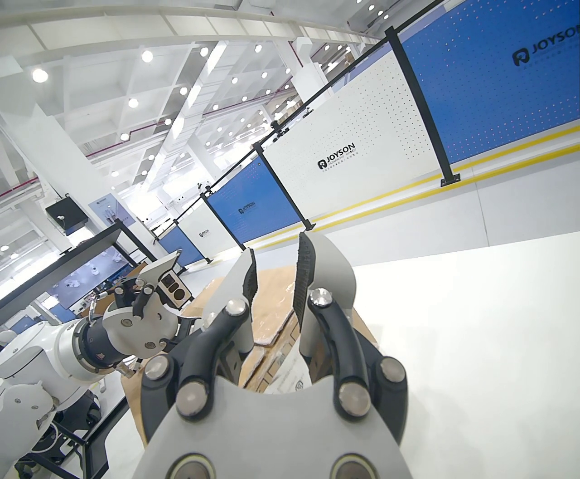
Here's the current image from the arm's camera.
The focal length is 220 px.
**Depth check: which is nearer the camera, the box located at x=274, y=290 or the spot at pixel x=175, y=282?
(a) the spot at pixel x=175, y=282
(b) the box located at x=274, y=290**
(b) the box located at x=274, y=290

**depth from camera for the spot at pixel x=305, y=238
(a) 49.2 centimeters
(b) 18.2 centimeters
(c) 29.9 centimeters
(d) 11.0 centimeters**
(d) 11.0 centimeters

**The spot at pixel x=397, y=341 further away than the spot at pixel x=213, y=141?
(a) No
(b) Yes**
(a) No

